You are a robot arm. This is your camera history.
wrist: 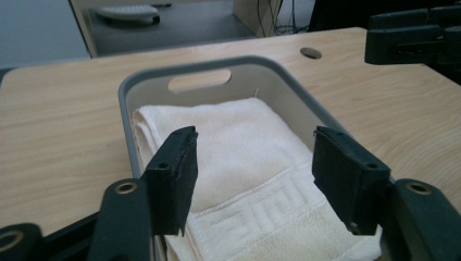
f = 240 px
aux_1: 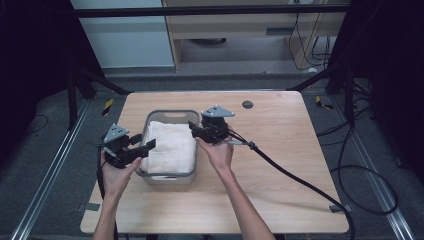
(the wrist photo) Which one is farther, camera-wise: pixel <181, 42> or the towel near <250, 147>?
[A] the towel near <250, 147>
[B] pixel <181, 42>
B

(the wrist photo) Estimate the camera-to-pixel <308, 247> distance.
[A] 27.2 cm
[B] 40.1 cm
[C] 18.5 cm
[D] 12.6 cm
C

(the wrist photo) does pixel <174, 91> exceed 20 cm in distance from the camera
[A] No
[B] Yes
B

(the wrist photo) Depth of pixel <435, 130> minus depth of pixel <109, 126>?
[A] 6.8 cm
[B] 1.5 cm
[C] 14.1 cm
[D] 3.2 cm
A

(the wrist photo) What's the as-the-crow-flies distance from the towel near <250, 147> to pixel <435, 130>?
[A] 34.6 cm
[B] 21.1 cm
A

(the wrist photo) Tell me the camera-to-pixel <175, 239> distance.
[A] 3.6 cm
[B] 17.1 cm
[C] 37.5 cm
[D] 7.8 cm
B

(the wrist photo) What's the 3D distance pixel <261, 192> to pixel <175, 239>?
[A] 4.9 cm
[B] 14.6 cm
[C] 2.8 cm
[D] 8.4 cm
D

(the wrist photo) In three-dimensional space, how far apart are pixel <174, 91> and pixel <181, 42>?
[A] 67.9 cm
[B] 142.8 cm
B

